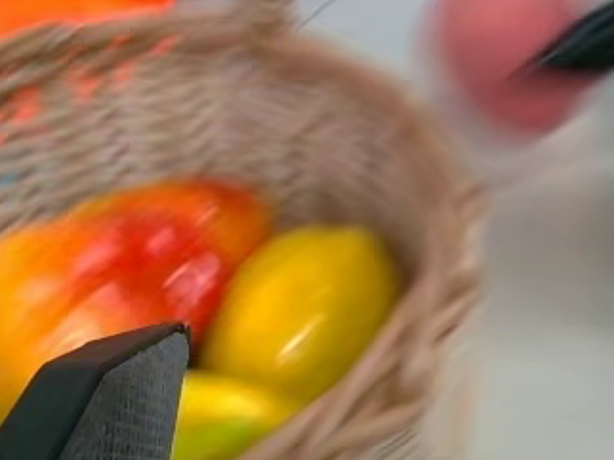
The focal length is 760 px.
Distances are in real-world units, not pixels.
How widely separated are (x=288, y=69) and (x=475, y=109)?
7.6 centimetres

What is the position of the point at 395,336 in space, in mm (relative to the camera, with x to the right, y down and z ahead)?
(18, 21, 148)

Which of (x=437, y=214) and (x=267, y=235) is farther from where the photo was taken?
(x=267, y=235)

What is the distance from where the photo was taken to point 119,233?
0.233m

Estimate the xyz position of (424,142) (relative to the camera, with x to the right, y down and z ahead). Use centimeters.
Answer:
(3.2, -2.4, 20.7)

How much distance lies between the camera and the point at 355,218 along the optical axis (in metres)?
0.254

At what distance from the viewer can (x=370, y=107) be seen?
0.766ft

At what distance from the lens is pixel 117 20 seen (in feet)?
0.877

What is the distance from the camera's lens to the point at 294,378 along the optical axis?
0.203m

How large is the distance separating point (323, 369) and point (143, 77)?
131 mm

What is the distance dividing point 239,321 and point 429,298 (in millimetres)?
79

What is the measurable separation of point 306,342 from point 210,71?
0.365ft

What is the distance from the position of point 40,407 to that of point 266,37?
0.198 metres

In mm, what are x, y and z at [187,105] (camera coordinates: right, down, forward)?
(-42, -44, 281)

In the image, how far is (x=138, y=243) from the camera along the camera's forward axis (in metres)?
0.232

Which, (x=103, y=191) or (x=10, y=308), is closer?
(x=10, y=308)

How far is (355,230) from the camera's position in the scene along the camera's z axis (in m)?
0.232

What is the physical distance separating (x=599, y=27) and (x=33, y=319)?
0.195m

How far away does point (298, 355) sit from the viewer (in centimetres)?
20.5

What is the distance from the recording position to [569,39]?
0.252 metres
